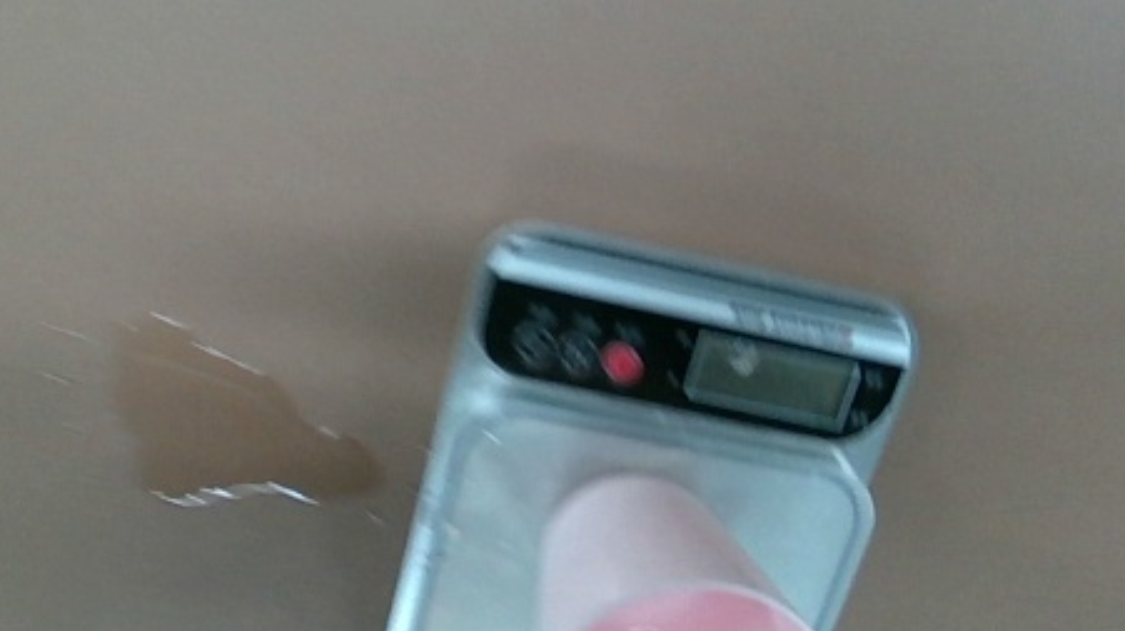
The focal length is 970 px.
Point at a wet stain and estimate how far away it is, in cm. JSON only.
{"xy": [223, 437], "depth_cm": 35.2}
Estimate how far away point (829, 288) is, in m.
0.325
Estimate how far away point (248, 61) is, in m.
0.306
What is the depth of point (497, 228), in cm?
32.4
